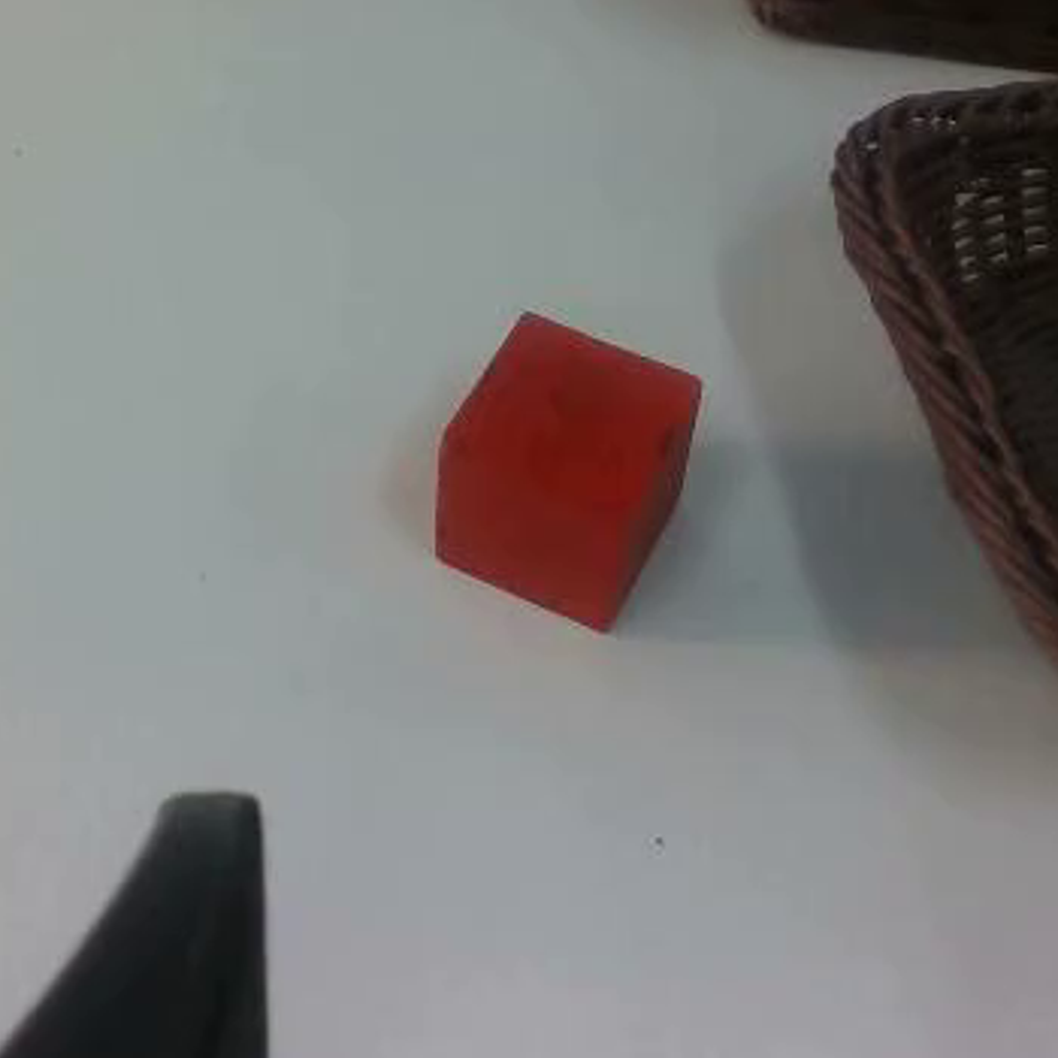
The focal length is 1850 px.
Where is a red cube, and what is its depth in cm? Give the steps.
Pixel: (569, 470)
Opposite edges: (508, 590), (613, 345)
Apparent size = sqrt((613 - 508)^2 + (590 - 345)^2) = 267 px
Actual size: about 6.6 cm
Depth = focal length * actual size / apparent size = 1850 * 6.6 / 267 = 45.7 cm
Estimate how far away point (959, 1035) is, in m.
0.395
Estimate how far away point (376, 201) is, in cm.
56.2
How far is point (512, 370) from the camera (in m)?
0.453
